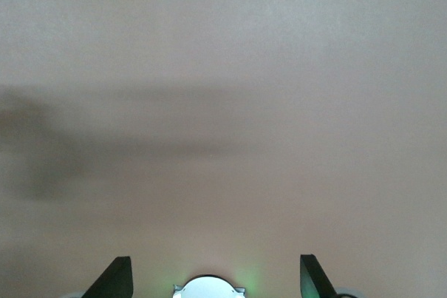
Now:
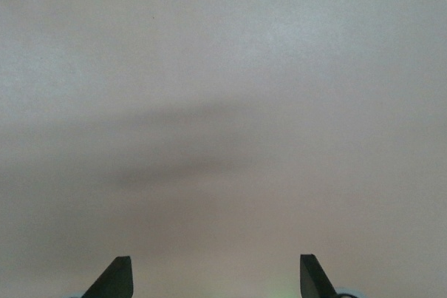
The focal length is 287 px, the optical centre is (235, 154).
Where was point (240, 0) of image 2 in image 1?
out of view
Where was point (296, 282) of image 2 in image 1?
[263, 256]
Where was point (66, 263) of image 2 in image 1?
[38, 213]
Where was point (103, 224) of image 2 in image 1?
[79, 178]
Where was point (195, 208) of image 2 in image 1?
[174, 174]
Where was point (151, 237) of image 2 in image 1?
[127, 197]
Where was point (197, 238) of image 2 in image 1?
[173, 203]
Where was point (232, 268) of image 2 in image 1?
[203, 236]
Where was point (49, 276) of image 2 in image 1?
[20, 225]
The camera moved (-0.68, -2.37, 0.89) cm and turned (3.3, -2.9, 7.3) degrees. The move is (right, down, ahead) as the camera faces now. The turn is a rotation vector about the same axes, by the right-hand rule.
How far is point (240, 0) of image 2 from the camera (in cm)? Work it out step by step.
Same point in image 1: out of view, so can't triangulate
Depth by eye ~ 51.2 cm
